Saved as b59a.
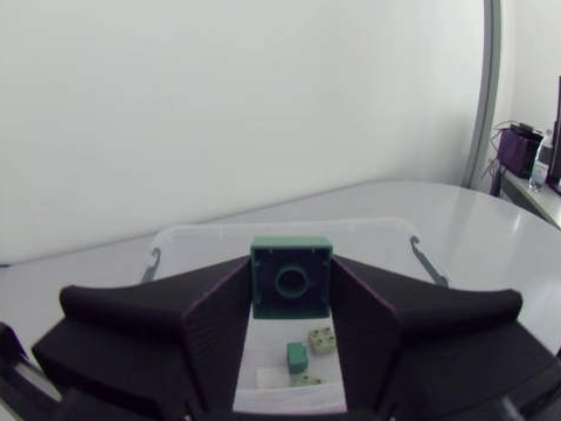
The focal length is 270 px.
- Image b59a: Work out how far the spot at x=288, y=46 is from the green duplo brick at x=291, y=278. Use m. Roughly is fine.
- Around 0.57 m.
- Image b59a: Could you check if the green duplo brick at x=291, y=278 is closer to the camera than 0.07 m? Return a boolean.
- False
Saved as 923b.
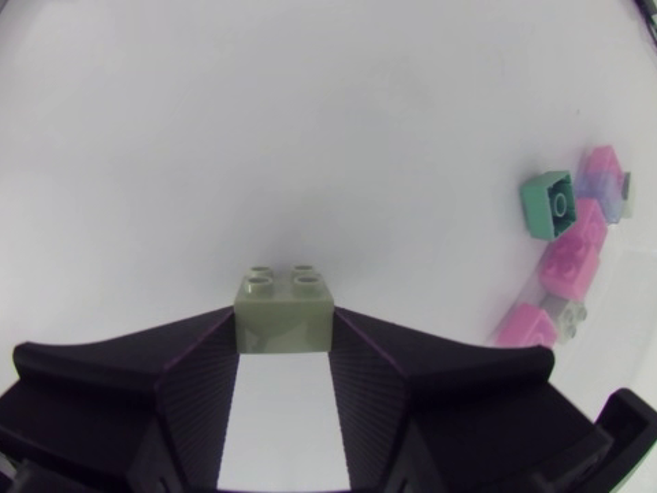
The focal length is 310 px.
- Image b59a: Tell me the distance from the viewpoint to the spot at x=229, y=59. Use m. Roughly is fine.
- Around 0.47 m.
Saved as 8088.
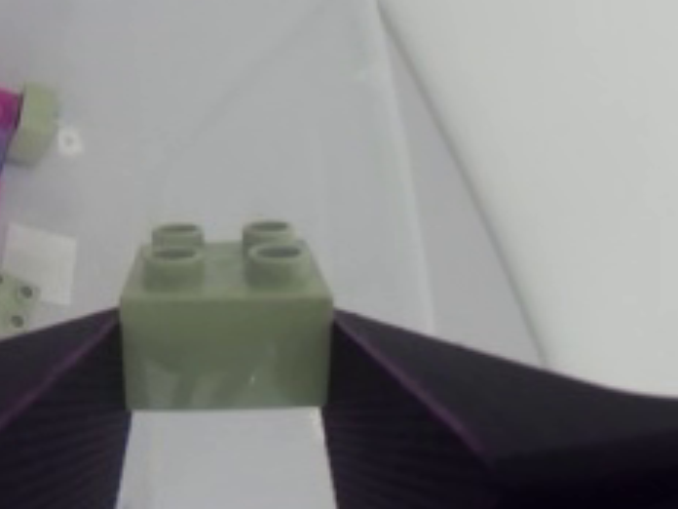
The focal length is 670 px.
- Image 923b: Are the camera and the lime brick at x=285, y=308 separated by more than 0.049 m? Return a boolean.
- True
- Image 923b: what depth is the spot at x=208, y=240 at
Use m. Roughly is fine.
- Around 0.12 m.
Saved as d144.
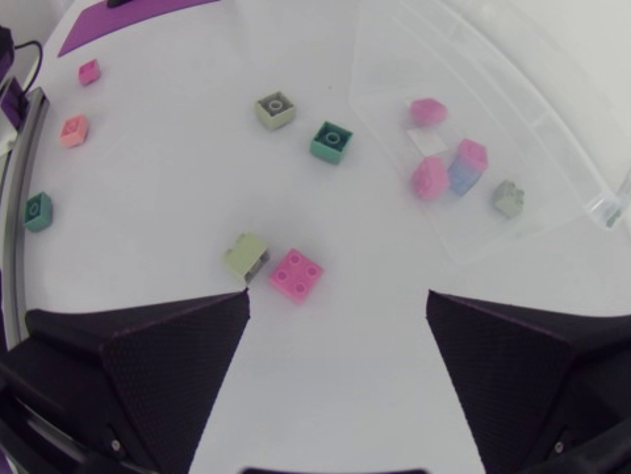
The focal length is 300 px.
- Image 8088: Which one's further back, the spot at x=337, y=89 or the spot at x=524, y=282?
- The spot at x=524, y=282.
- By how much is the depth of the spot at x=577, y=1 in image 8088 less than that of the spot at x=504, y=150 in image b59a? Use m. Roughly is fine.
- 0.45 m.
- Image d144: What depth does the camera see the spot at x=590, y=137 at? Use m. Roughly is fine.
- Around 0.37 m.
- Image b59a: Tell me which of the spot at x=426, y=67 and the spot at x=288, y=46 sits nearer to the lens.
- The spot at x=288, y=46.
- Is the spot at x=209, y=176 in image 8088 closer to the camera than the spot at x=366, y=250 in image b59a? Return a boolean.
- False
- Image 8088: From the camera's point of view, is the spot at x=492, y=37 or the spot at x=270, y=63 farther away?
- The spot at x=492, y=37.
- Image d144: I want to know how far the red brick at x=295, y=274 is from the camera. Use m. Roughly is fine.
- Around 0.23 m.
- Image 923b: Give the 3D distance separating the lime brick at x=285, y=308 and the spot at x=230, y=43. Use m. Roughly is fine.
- Around 0.11 m.
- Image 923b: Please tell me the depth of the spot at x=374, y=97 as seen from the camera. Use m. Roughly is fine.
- Around 0.13 m.
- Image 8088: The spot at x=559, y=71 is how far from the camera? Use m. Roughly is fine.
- Around 0.55 m.
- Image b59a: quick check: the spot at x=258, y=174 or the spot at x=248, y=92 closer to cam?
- The spot at x=248, y=92.
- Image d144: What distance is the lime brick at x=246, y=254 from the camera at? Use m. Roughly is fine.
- Around 0.22 m.
